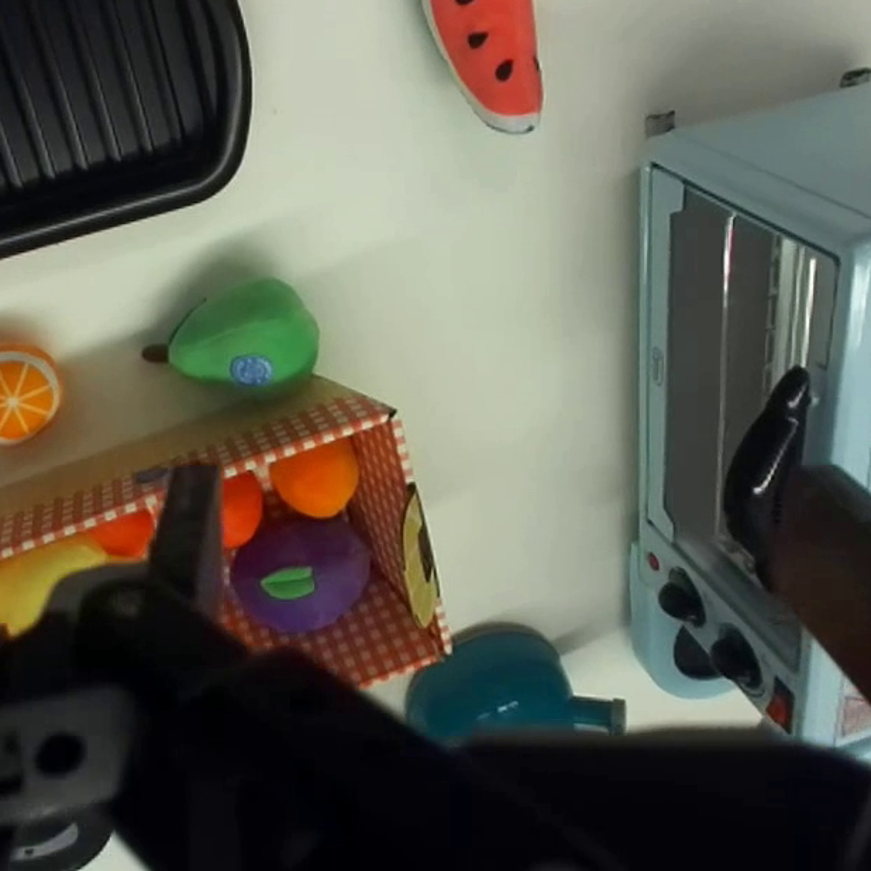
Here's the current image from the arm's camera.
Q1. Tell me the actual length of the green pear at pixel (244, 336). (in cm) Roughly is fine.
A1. 8

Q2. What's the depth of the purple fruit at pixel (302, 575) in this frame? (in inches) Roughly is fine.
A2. 24

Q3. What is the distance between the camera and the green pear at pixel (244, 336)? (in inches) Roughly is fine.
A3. 21

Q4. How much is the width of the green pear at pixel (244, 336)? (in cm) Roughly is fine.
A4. 5

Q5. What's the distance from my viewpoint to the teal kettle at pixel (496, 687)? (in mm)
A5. 736

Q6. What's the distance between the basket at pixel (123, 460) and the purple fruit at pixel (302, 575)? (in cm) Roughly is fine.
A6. 12

